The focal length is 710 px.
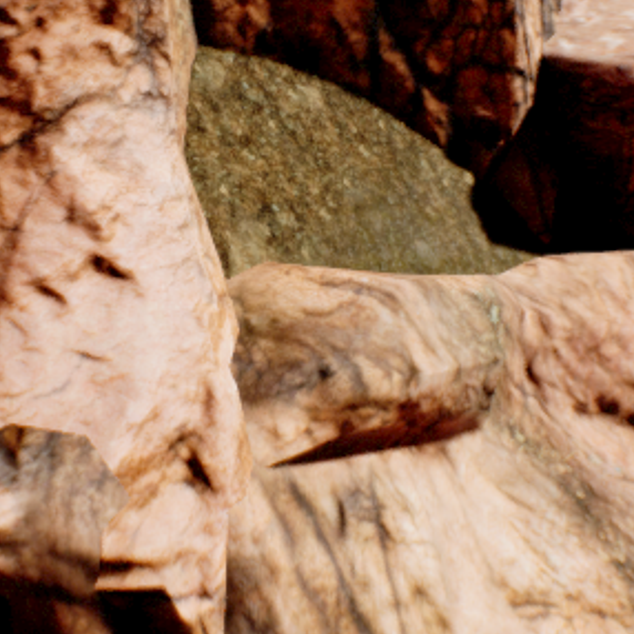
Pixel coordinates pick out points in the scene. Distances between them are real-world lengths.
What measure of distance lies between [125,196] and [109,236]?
1.00 meters

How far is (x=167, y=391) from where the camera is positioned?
420 inches

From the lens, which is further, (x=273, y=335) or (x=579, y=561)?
(x=579, y=561)

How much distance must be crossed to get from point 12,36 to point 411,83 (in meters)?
9.39

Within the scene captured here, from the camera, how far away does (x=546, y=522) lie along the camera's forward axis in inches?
567

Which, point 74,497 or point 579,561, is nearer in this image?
point 74,497

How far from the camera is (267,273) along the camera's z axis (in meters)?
14.1

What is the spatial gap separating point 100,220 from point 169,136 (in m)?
2.73

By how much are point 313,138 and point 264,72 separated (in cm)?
198

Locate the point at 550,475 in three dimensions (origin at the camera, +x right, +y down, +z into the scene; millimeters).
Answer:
(4616, 2999, 15459)

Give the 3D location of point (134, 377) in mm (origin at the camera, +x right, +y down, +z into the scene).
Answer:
(-2723, 831, 10610)

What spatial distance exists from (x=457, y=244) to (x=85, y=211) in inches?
359

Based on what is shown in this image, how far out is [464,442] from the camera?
14798 millimetres

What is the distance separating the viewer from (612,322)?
56.8ft

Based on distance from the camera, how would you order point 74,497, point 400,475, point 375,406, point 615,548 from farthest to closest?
1. point 615,548
2. point 400,475
3. point 375,406
4. point 74,497

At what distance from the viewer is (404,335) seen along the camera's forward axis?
42.8 ft

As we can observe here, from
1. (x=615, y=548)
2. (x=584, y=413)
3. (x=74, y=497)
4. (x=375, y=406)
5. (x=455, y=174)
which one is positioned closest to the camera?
(x=74, y=497)

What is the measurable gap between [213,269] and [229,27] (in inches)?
252

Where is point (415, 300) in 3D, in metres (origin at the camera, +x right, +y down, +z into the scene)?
(1.85, -0.42, 13.96)

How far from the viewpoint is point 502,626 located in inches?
494

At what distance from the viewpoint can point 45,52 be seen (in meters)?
12.7

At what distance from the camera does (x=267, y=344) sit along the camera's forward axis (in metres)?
12.1
